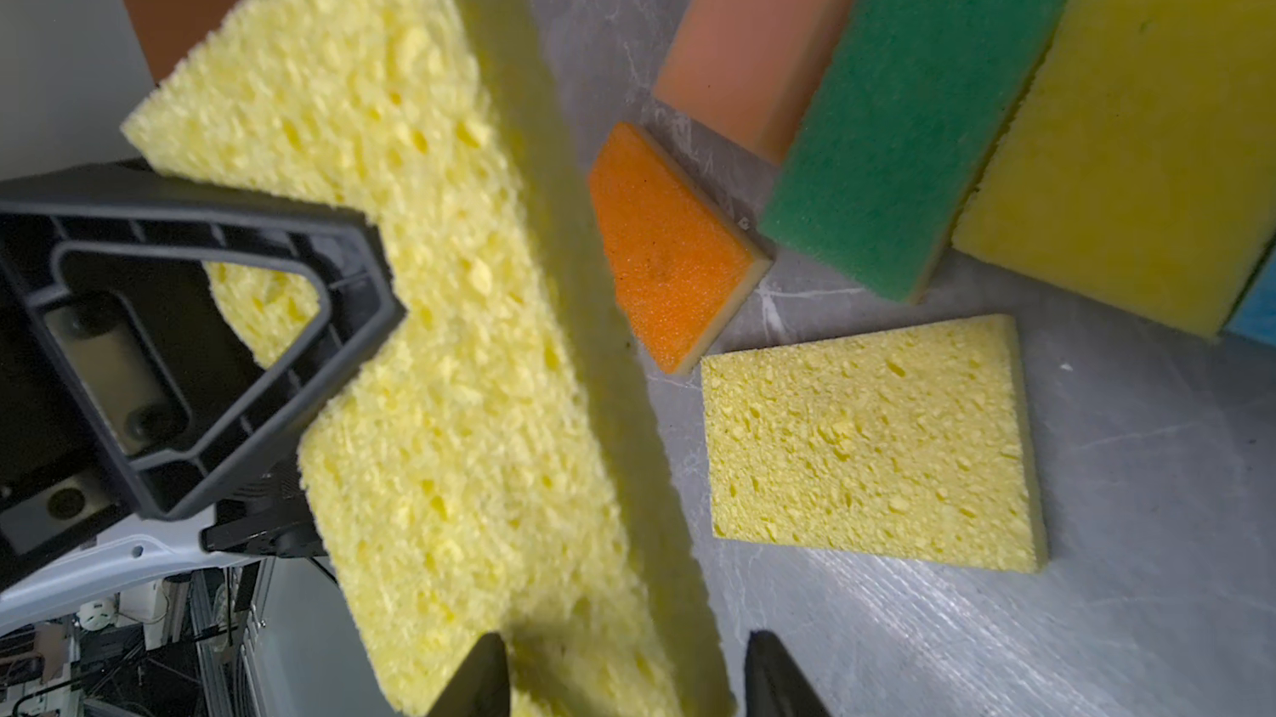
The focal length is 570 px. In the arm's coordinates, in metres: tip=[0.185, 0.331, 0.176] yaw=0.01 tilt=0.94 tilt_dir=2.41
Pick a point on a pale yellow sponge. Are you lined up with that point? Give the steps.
Pale yellow sponge: pixel (447, 238)
Going straight down, the gripper lands at: (618, 660)
Gap right in the picture: about 0.000 m
Gap up in the picture: about 0.061 m
Picture right, in the arm's axes = (cos(yaw), sin(yaw)) = (cos(0.01), sin(0.01)) = (1.000, 0.010)
Picture up, in the arm's axes = (-sin(yaw), cos(yaw)) = (-0.010, 1.000)
Move = gap right * picture right + gap up * picture up = 0.000 * (1.000, 0.010) + 0.061 * (-0.010, 1.000) = (-0.001, 0.061) m
Goal = tip + move = (0.185, 0.331) + (-0.001, 0.061) = (0.184, 0.392) m
Length of the move = sqrt((-0.001)^2 + 0.061^2) = 0.061 m
Lined up (within 0.02 m)? 0.061 >= 0.02, so no
